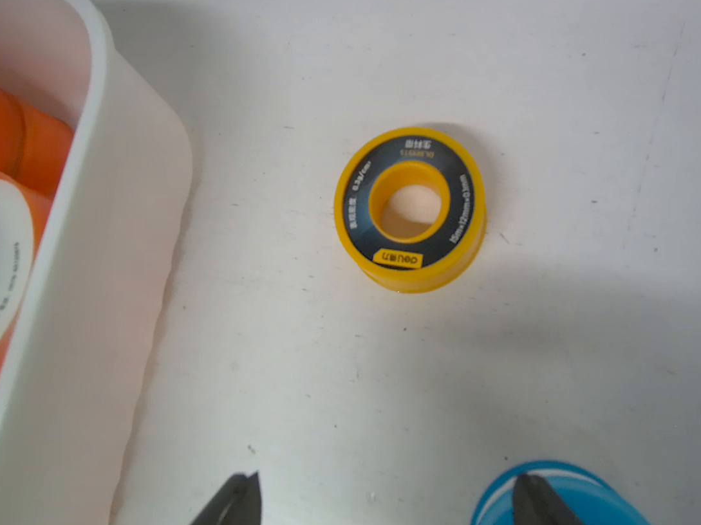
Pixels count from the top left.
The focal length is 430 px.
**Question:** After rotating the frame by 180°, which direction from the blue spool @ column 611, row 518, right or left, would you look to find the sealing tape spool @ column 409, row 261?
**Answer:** Right

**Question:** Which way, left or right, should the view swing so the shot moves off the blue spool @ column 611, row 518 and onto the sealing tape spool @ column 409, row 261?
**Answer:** Left

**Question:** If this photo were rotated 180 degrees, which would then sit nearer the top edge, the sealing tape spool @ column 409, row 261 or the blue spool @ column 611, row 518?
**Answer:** The blue spool

